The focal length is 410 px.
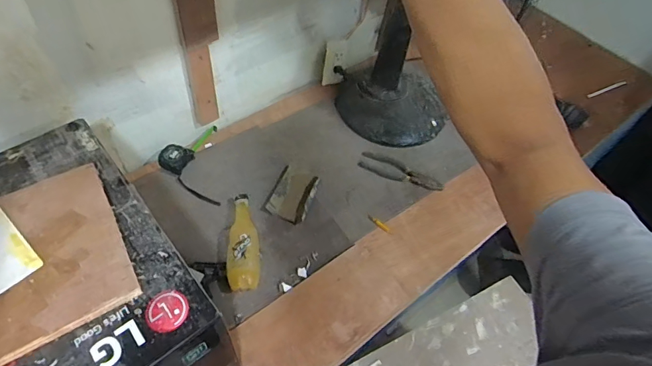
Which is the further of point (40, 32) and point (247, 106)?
point (247, 106)

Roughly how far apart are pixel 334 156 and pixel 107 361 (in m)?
0.702

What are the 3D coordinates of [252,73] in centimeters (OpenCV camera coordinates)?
(-18.0, -26.7, 99.3)

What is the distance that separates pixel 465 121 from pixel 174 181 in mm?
736

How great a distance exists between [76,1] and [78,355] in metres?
0.525

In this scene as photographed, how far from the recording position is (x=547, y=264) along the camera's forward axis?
29.7 cm

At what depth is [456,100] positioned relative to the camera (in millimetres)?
351

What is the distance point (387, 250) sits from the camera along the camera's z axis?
908 mm

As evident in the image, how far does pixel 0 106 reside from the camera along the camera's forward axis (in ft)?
2.173

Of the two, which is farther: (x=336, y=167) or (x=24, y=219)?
(x=336, y=167)

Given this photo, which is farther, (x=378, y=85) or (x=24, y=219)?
(x=378, y=85)

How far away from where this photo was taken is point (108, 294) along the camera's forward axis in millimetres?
458

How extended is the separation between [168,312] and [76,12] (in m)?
0.504

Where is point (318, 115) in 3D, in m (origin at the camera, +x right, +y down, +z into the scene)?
(-0.023, -0.181, 1.103)

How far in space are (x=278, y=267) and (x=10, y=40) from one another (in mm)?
604

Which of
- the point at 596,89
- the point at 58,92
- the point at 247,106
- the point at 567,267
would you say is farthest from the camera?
the point at 596,89

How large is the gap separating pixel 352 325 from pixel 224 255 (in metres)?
0.297

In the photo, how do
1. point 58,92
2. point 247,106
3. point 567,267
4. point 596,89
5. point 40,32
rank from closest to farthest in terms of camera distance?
point 567,267
point 40,32
point 58,92
point 247,106
point 596,89

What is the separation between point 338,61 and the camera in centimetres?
113.9

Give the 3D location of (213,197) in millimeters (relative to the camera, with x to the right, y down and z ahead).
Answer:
(-259, 33, 932)

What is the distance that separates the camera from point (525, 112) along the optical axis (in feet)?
1.105

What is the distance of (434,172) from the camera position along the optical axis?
3.434 ft

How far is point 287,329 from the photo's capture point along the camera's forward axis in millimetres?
773
